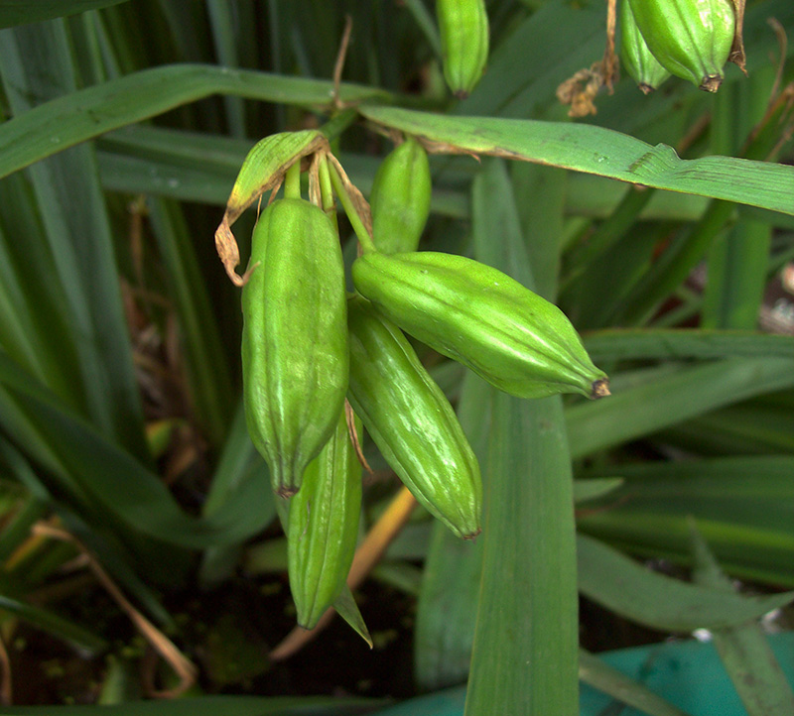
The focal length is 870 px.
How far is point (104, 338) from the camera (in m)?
0.29
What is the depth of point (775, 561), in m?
0.33
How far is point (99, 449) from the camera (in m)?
0.28
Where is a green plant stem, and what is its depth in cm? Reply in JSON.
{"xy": [351, 211], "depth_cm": 18.8}
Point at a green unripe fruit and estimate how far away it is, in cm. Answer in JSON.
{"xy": [293, 338], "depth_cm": 15.9}
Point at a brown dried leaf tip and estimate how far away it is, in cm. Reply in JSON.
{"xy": [582, 90], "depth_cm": 24.2}
